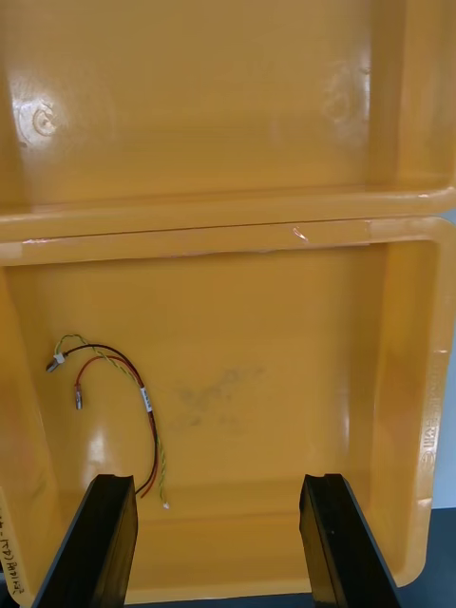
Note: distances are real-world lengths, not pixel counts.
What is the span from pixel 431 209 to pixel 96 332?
0.847 feet

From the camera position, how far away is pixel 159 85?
25.9 centimetres

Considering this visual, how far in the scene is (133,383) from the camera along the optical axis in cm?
32.3

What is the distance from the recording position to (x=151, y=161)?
27.4 cm

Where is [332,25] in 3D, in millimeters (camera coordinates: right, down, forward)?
(77, -190, 253)

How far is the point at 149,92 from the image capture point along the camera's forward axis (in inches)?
10.26

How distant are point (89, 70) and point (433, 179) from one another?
0.241m

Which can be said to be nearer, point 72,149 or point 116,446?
point 72,149

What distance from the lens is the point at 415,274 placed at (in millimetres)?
262

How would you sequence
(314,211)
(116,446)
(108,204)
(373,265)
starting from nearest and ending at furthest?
(314,211), (108,204), (373,265), (116,446)

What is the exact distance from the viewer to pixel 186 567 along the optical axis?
0.324 metres

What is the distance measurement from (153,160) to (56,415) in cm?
23.2

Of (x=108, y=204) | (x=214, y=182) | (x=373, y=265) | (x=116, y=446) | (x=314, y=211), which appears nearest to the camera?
(x=314, y=211)

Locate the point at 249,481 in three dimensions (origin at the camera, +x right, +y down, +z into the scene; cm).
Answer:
(2.8, 16.9, 35.6)

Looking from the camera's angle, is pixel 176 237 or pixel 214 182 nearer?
pixel 176 237

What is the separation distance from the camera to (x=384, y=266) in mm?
301

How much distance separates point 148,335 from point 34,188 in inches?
5.58

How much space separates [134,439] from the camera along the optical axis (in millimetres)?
339

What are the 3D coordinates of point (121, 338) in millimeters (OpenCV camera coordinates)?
(-82, 29, 311)

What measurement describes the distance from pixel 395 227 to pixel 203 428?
229 mm

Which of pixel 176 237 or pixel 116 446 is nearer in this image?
pixel 176 237

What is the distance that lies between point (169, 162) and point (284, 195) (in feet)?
0.314

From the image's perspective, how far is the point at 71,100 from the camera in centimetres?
26.1
